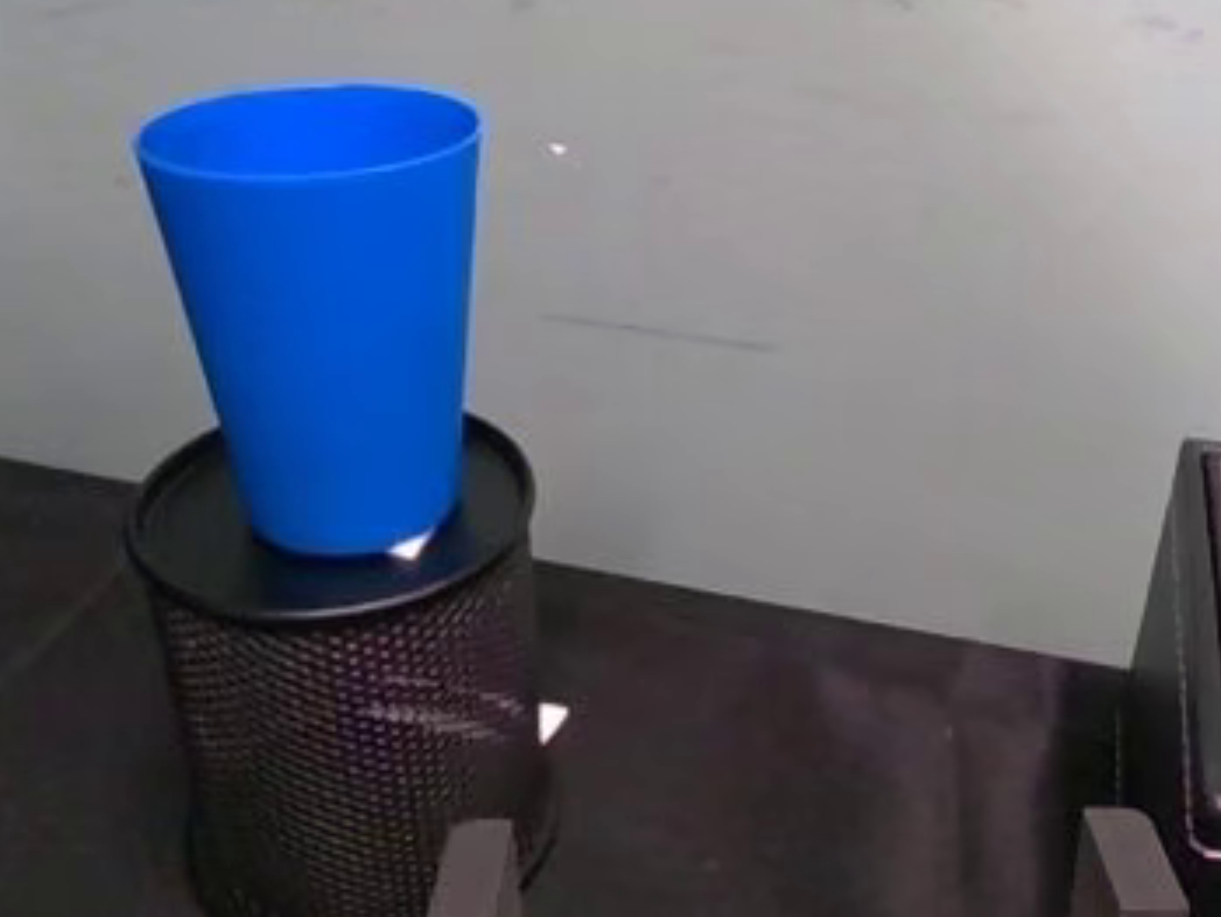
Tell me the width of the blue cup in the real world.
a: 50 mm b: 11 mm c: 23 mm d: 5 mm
a
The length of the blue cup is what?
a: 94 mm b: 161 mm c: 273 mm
a
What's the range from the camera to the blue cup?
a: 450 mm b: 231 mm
b
